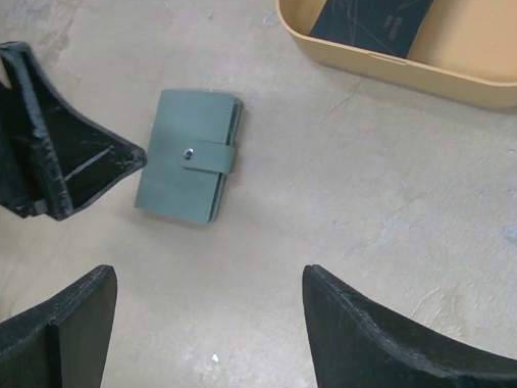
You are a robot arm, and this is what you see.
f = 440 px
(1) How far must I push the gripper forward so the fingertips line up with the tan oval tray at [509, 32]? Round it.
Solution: About 19 centimeters.
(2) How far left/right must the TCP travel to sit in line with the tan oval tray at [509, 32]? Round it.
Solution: 19 centimeters right.
